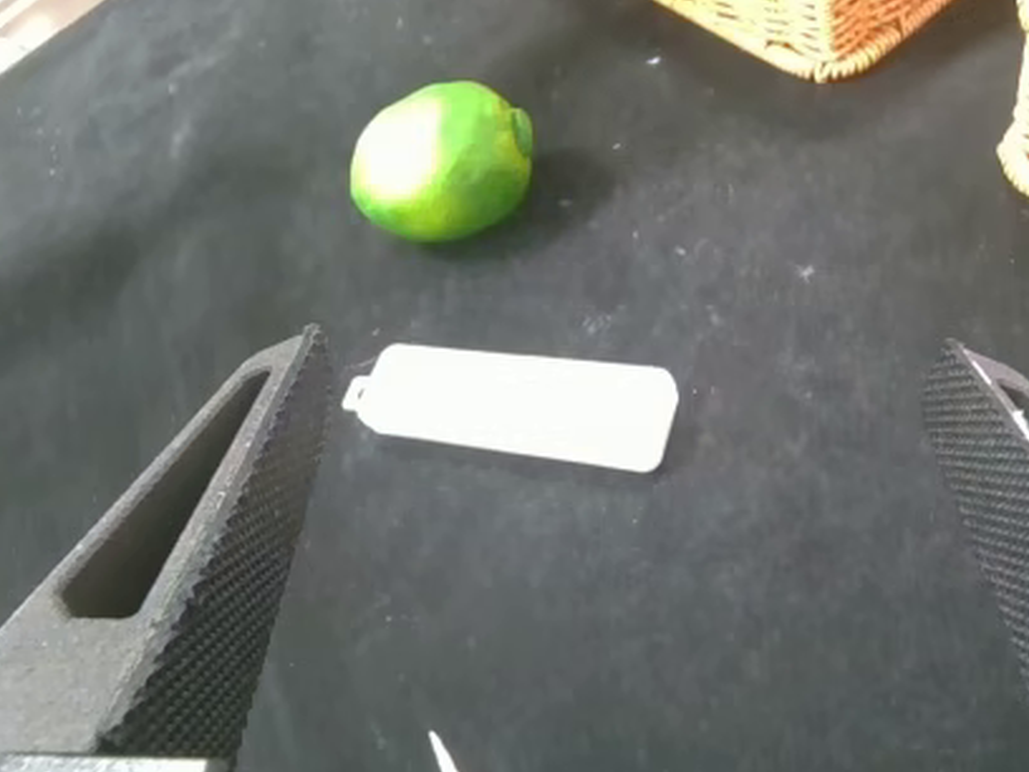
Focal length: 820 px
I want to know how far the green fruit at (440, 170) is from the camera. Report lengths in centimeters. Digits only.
33.4
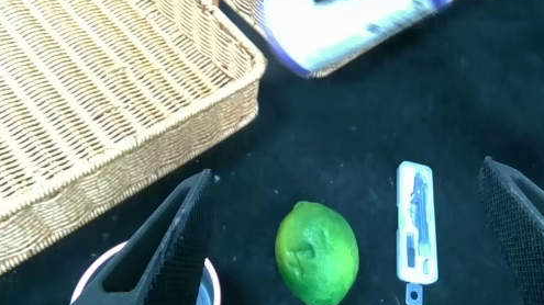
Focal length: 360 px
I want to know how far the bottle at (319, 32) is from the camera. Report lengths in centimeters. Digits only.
23.8
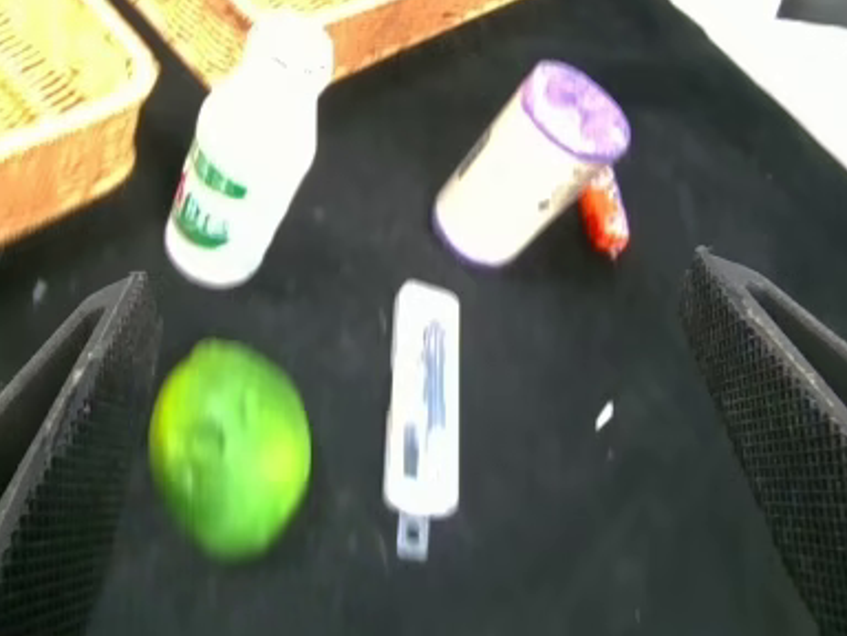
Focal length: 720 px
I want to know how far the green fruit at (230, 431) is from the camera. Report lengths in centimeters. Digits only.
27.2
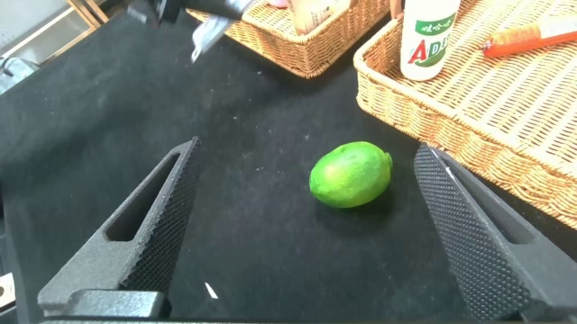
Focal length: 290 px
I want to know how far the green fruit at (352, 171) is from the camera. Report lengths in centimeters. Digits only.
27.3
